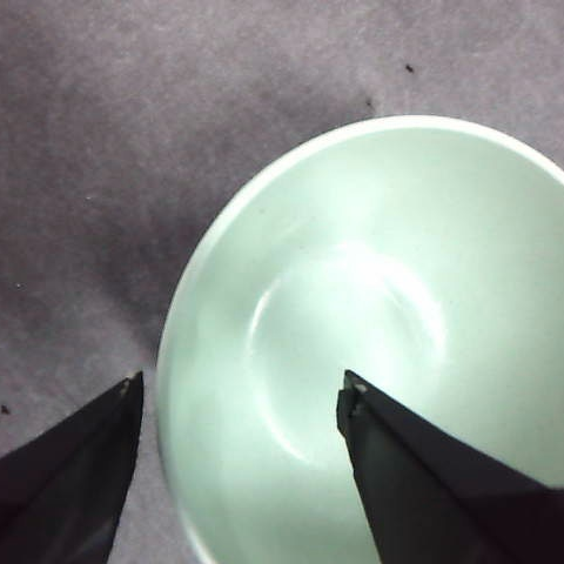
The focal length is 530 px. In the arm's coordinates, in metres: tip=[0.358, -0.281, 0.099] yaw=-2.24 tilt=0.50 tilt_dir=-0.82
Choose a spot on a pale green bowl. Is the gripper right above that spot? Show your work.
Pale green bowl: pixel (417, 253)
Going straight down, the gripper lands at: (229, 380)
Gap right in the picture ≈ 0.074 m
Gap up in the picture ≈ 0.048 m
Picture right, in the arm's axes = (cos(yaw), sin(yaw)) = (cos(-2.24), sin(-2.24)) = (-0.620, -0.784)
Picture up, in the arm's axes = (-sin(yaw), cos(yaw)) = (0.784, -0.620)
Move = gap right × picture right + gap up × picture up = 0.074 × (-0.620, -0.784) + 0.048 × (0.784, -0.620) = (-0.008, -0.088) m
Target = tip + move = (0.358, -0.281) + (-0.008, -0.088) = (0.350, -0.369) m
Length of the move = √((-0.008)² + (-0.088)²) = 0.088 m
Lined up (within 0.02 m)? 0.088 ≥ 0.02, so no
